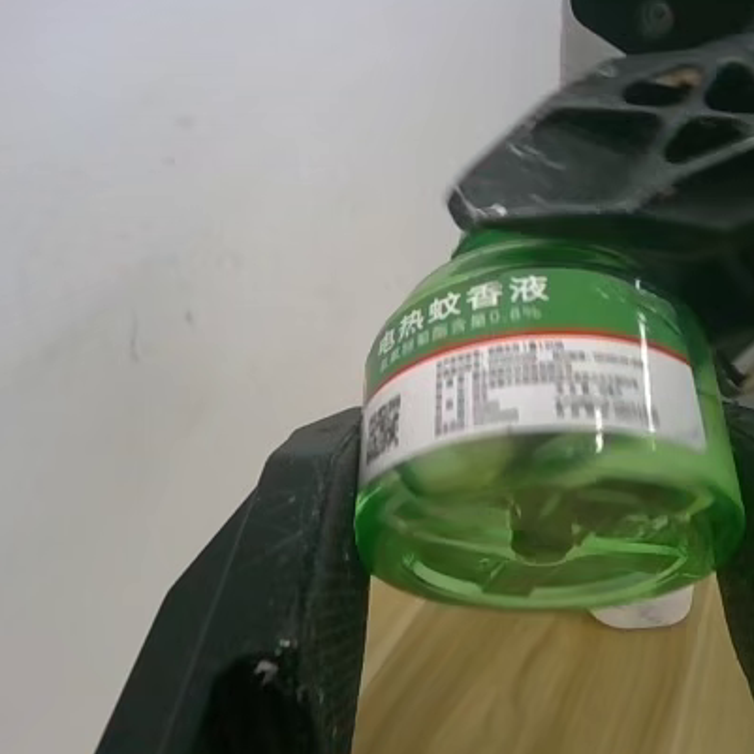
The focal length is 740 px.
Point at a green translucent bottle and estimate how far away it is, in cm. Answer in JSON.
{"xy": [548, 467], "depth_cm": 6.7}
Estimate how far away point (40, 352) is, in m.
0.269
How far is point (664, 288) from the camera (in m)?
0.084
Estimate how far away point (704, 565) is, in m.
0.082
